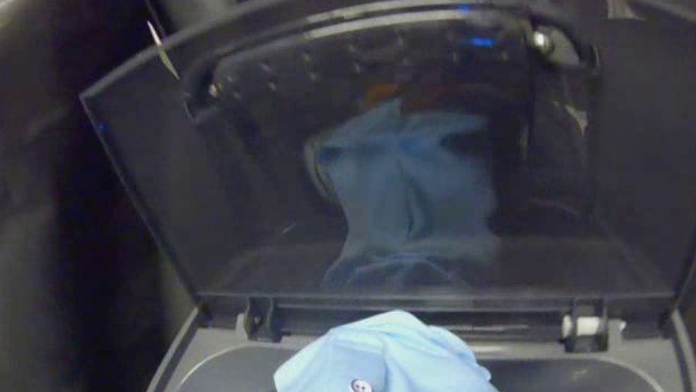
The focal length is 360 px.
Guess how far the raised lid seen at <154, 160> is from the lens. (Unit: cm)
21.9 cm

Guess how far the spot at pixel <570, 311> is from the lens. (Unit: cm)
18.3 cm

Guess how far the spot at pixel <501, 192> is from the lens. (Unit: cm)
18.5 cm

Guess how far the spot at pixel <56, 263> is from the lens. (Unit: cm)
21.7 cm

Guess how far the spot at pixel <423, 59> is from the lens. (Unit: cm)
15.3 cm

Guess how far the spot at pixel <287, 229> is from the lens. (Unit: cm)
23.3 cm

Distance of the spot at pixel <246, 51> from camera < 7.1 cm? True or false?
false

